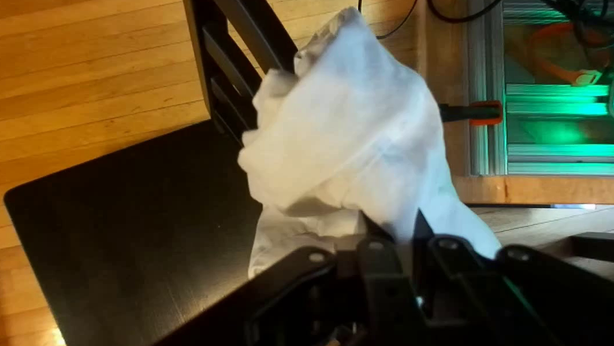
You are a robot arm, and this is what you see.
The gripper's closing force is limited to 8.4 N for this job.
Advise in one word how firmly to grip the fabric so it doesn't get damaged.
Gently
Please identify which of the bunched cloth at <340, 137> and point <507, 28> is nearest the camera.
The bunched cloth at <340, 137>
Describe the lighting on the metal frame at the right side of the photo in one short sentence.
The metal frame is lit by a bright green glow.
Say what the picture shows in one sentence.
A black gripper is at a bunched white cloth above a dark wooden chair, with a wood floor and a green-lit metal frame nearby.
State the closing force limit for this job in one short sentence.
The closing force limit is 8.4 N.
